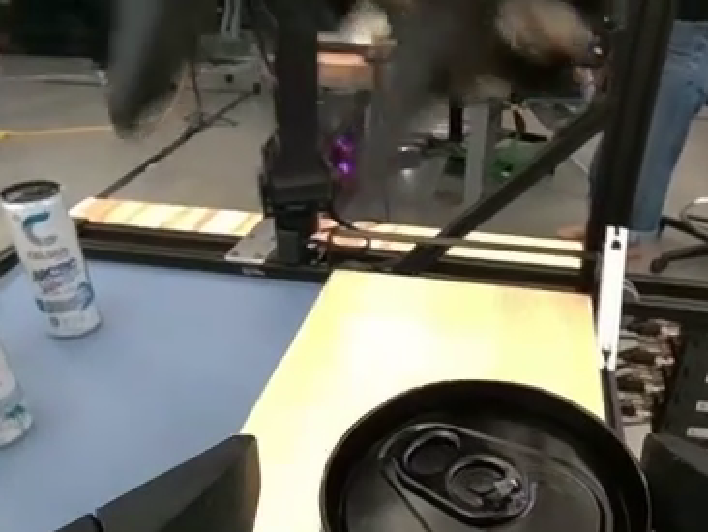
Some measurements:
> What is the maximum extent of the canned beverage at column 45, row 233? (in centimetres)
16.8
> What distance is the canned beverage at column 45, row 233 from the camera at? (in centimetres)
60.7
